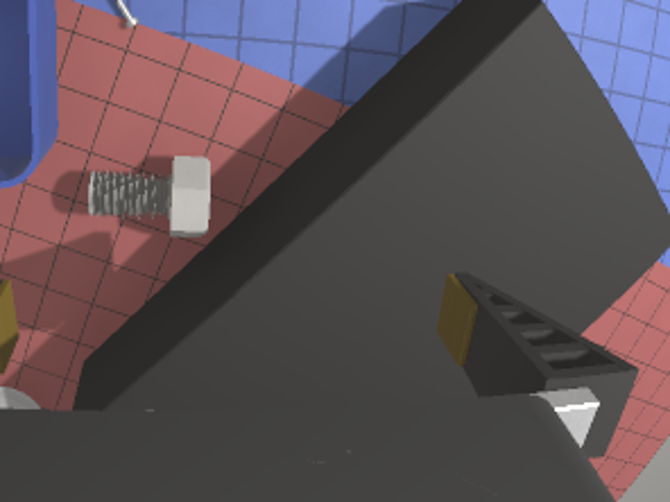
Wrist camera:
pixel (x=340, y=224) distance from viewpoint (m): 0.230
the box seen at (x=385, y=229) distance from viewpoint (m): 0.235
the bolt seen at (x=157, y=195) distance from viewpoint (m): 0.256
